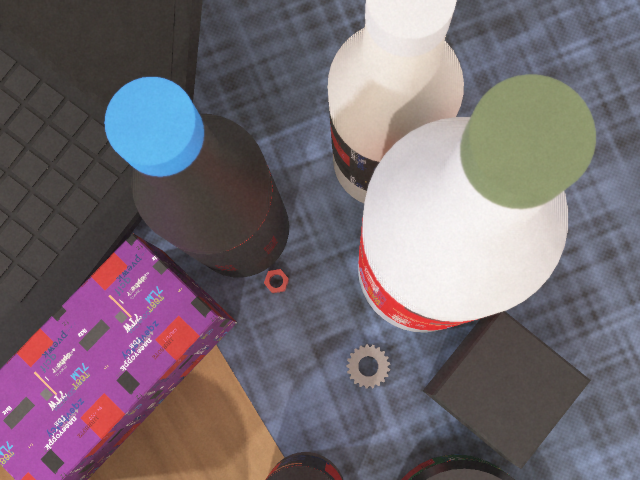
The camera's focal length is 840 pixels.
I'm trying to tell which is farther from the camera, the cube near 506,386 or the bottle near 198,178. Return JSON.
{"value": "cube"}

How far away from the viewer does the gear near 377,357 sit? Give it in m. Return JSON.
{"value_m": 0.486}

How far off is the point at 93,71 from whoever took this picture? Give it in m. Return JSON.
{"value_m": 0.478}

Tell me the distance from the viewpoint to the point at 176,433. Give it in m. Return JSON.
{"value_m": 0.490}

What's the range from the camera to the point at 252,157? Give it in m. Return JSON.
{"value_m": 0.357}

